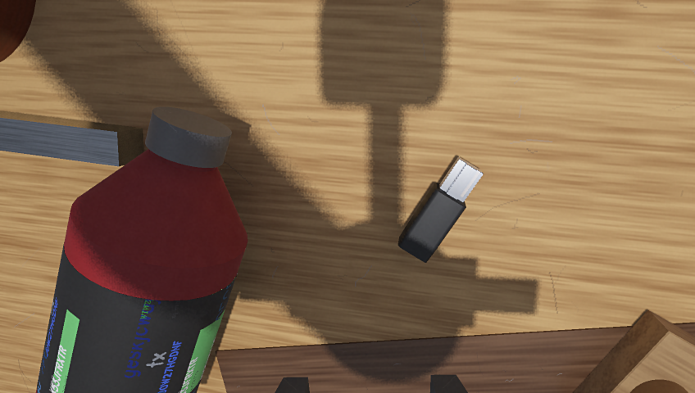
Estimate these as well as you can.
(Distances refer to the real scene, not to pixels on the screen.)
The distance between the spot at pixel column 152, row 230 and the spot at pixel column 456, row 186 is 4.7 inches.
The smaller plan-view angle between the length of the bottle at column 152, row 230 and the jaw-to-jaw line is 66°.
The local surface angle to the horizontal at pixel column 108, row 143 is 0°.
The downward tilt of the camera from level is 72°.
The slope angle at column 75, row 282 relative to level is 18°.
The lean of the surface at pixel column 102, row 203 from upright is 44°.
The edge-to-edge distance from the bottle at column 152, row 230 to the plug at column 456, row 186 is 2.6 inches.
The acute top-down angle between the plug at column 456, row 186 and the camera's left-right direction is 60°.
